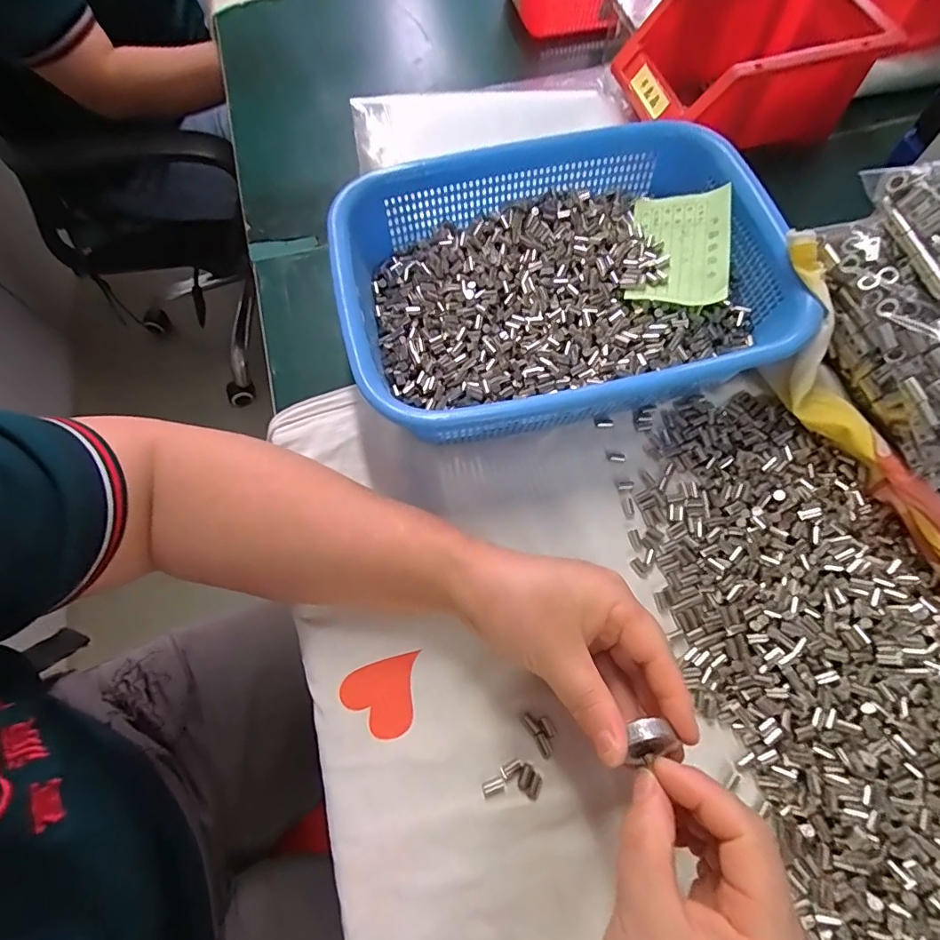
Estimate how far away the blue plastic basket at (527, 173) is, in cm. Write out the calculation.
Edges: (336, 313), (788, 225)
Actual size ≈ 31.7 cm
Size in pixels = √((788 - 336)² + (313 - 225)²) = 460 px
Focal length ≈ 500 px
Depth = focal length · actual size / size in pixels = 500 · 31.7 / 460 = 34.5 cm
